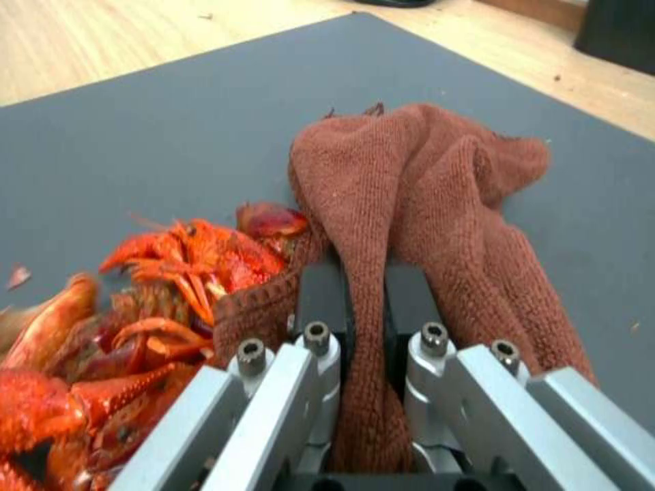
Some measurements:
the point at 624,179 depth (from camera) (cm):
21.2
nearest to cam (the towel at 422,205|the point at 375,97):
towel at 422,205
depth order the point at 418,262 vs the point at 91,118 - farther:
point at 91,118
the point at 142,131 rearward offset from the point at 404,189 (cm):
7.3
the towel at 422,205 to the point at 624,179 dist (cm):
16.4
measured depth of the point at 238,26 (cm):
35.7
